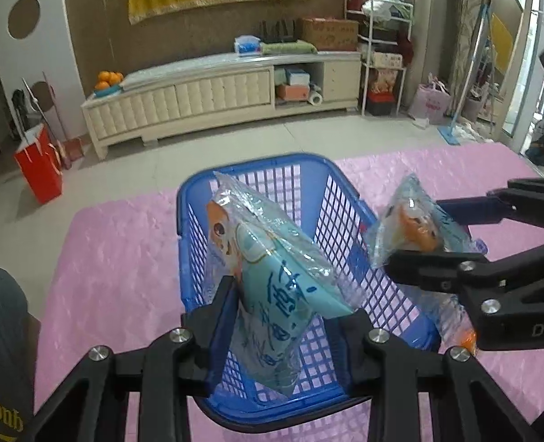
What distance is there between the blue snack bag at (273, 268) and the surface at (67, 93) (m)?
1.993
Quick check: how far is the surface at (463, 71) from the basket at (254, 169) (m)?
1.975
Tell me the distance from the viewpoint to the blue snack bag at (273, 268). Give it in m.
0.094
What distance is the basket at (254, 169) from the camera at (m)?
0.304
Who's farther from the camera here, the surface at (67, 93) or the surface at (476, 397)?
surface at (67, 93)
Can you tell me whether the surface at (165, 127) or the surface at (250, 261) is closer to the camera?
surface at (250, 261)
